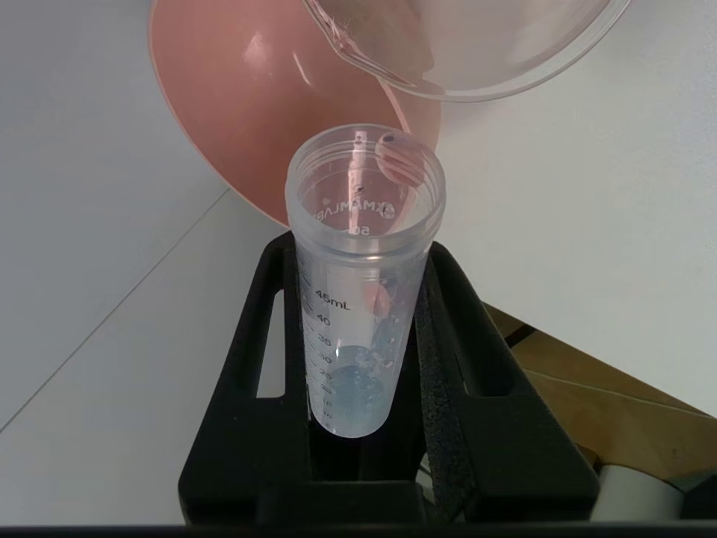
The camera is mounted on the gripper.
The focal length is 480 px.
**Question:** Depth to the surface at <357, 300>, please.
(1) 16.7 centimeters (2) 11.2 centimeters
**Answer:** 2

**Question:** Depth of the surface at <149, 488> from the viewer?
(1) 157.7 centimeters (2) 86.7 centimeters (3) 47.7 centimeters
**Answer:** 3

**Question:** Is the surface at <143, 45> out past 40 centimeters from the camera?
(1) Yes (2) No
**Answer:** 2

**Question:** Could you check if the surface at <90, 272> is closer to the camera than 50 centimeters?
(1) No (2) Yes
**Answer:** 2

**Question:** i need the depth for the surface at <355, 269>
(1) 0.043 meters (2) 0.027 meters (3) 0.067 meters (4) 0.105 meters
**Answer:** 4

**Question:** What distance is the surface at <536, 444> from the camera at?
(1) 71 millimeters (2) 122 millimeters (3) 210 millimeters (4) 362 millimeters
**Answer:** 1

